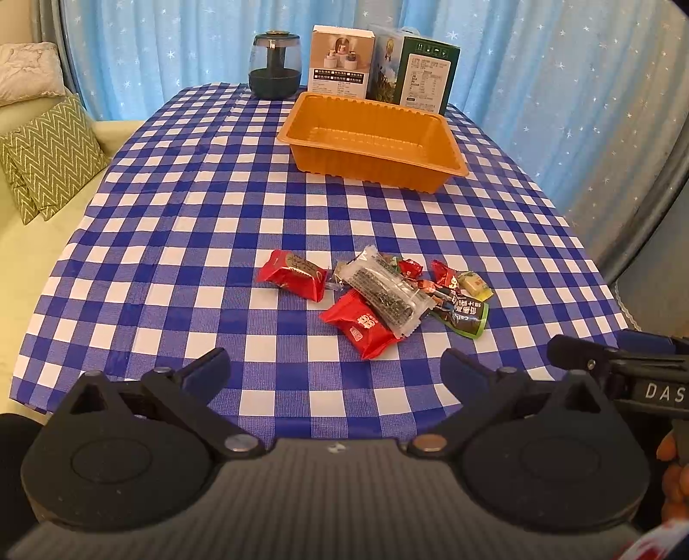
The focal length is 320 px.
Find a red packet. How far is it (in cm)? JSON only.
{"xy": [293, 276], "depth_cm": 30.3}
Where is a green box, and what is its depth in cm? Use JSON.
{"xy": [423, 75], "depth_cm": 54.5}
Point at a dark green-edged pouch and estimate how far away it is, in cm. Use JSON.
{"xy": [463, 316], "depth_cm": 30.5}
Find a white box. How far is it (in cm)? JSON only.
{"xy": [342, 62], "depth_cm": 58.8}
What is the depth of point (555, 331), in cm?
32.0
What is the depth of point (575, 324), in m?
0.328
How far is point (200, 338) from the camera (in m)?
0.275
